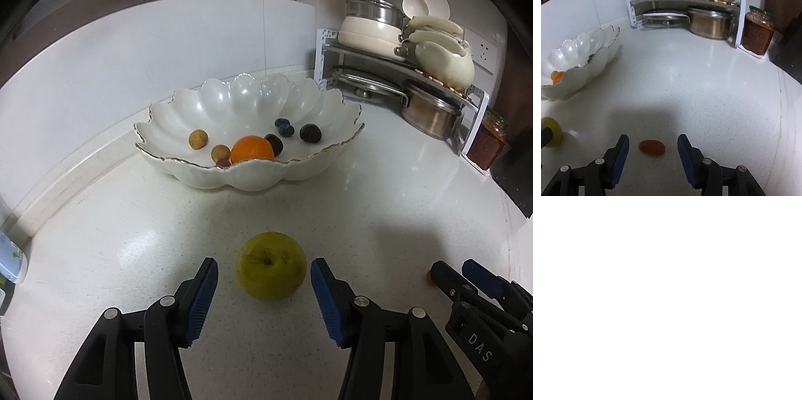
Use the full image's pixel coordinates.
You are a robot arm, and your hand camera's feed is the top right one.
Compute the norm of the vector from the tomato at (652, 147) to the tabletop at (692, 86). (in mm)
Roughly 124 mm.
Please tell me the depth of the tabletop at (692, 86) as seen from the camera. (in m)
I'd say 0.203 m.
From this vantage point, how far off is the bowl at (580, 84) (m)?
Roughly 0.196 m.
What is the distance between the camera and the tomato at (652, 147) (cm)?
It's roughly 13.3 cm from the lens.
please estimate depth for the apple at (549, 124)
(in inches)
Its depth is about 5.3 in.
